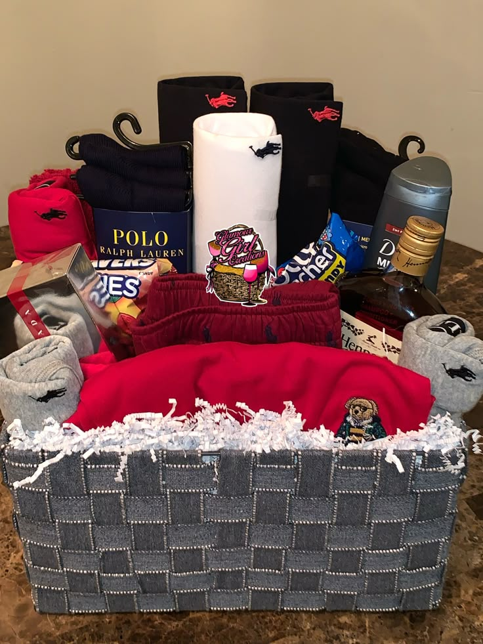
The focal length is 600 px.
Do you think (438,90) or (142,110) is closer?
(438,90)

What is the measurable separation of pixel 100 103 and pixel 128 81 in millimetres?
102

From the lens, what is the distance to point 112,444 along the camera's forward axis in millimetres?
491

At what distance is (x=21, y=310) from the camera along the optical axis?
1.88 ft

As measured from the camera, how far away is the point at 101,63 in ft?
5.31

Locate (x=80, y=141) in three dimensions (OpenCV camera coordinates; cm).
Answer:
(-20, -23, 74)

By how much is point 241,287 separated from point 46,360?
8.8 inches

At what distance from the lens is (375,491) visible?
0.51 metres

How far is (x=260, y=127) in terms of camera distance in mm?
688

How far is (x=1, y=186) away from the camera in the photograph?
5.27ft

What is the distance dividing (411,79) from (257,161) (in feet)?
3.08

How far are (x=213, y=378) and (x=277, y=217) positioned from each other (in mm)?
348

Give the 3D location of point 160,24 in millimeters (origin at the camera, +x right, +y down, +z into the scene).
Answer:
(-216, -793, 1587)

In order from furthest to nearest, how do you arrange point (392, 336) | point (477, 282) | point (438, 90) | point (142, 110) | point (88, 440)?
1. point (142, 110)
2. point (438, 90)
3. point (477, 282)
4. point (392, 336)
5. point (88, 440)

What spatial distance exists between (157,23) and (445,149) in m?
0.82

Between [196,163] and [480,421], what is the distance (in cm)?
45

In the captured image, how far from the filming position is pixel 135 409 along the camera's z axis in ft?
1.66

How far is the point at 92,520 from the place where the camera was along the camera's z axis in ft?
1.70

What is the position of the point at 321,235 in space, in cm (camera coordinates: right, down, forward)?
(10, -11, 77)

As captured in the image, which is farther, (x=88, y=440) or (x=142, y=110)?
(x=142, y=110)

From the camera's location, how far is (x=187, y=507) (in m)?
0.52

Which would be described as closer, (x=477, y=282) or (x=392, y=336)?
(x=392, y=336)

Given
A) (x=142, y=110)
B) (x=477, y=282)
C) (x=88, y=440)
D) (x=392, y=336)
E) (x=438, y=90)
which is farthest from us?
(x=142, y=110)
